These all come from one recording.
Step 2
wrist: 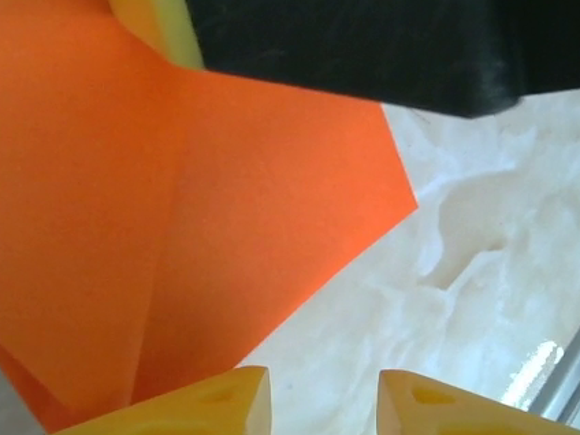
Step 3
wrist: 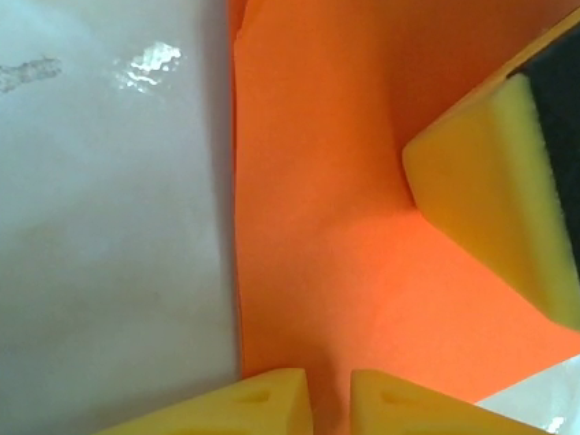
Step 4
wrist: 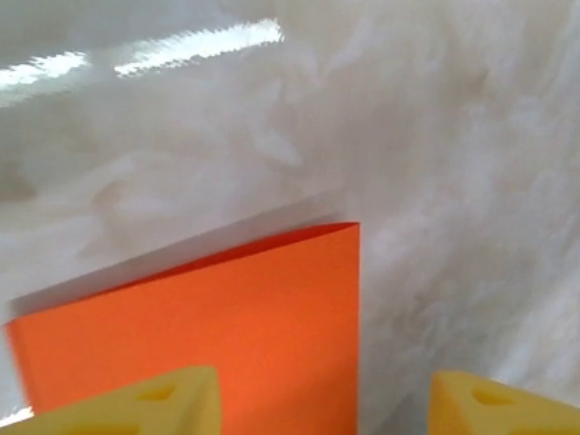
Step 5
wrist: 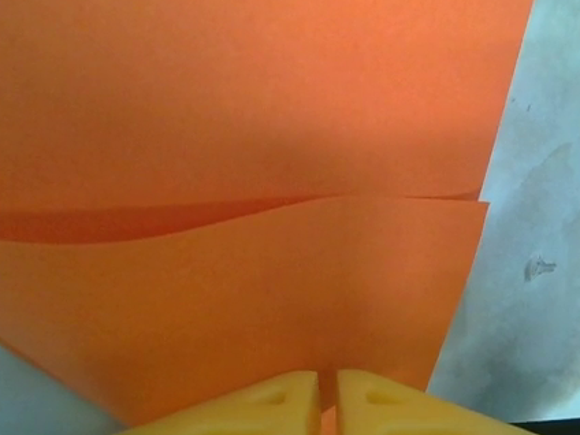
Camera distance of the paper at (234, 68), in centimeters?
6.7
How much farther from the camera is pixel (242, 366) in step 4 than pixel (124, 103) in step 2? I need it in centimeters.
6.1
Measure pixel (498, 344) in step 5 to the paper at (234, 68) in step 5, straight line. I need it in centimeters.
9.8
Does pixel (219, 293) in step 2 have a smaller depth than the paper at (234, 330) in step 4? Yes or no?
Yes
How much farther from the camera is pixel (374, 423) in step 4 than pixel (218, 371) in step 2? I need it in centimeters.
9.0
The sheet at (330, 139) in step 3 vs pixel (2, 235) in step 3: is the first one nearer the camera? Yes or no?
No
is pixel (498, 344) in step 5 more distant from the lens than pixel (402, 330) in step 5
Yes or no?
Yes
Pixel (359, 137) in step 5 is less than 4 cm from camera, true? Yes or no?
No
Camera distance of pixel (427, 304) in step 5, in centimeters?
10.5
